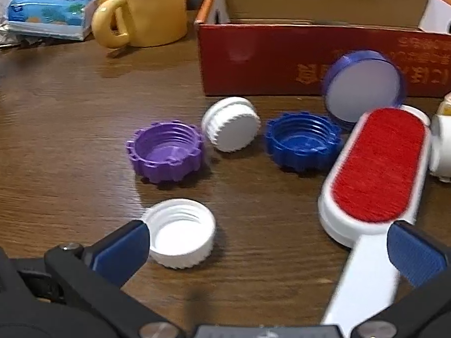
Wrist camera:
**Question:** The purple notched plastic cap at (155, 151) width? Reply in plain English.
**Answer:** From the image, the width of the purple notched plastic cap at (155, 151) is estimated at 5.1 cm.

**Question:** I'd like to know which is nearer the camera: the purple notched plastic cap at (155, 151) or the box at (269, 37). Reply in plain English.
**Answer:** When the purple notched plastic cap at (155, 151) and the box at (269, 37) are compared by distance to the camera, the closer is the purple notched plastic cap.

